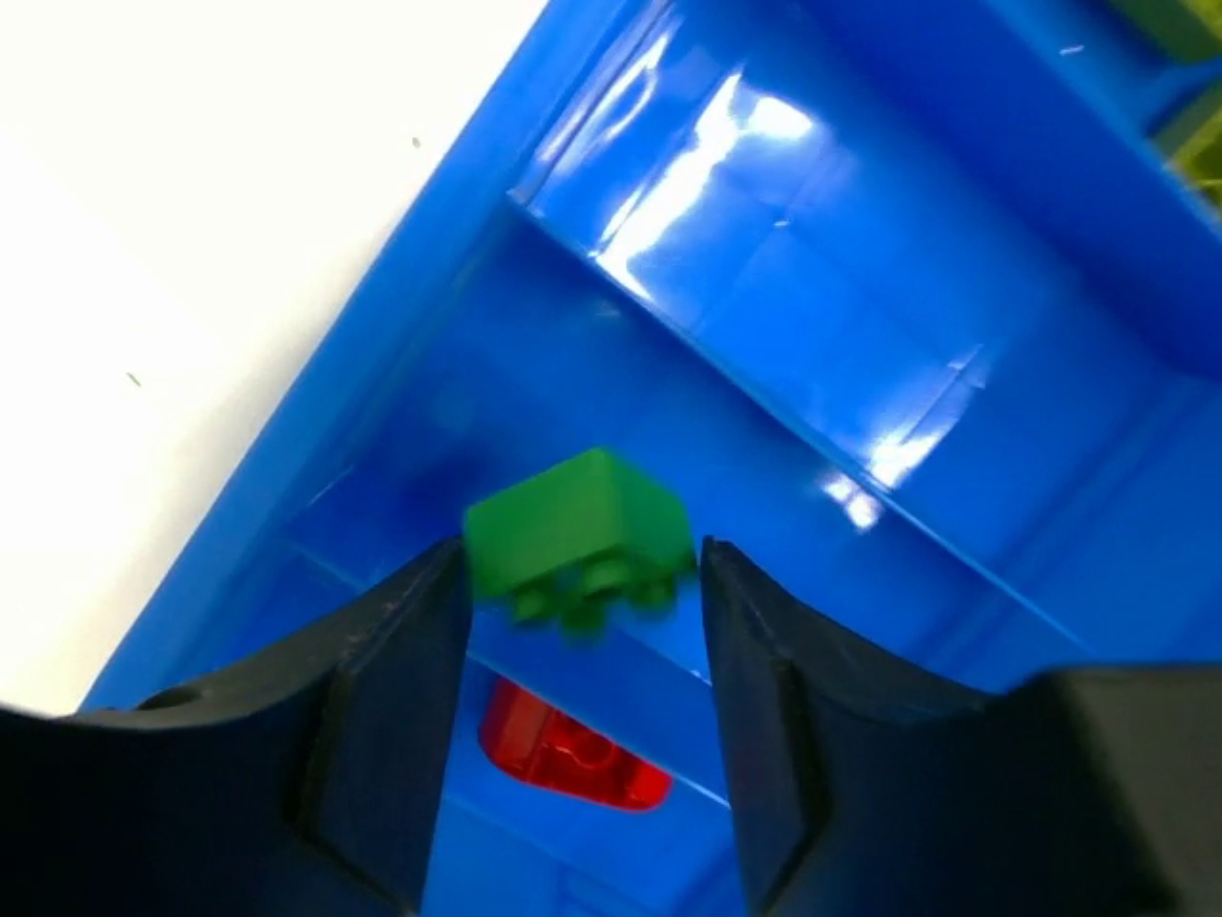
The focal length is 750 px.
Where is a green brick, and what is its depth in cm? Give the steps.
Location: (583, 535)
Endpoints: (474, 576), (685, 514)
Size in the image = √((685 - 474)² + (576 - 514)²) = 220 px
True size ≈ 4.2 cm
Distance = focal length × true size / size in the image = 750 × 4.2 / 220 = 14.3 cm
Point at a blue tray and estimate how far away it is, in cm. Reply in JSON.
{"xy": [863, 266], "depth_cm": 20.2}
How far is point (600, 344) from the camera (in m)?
0.202
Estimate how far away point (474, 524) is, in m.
0.147
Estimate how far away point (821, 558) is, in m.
0.225
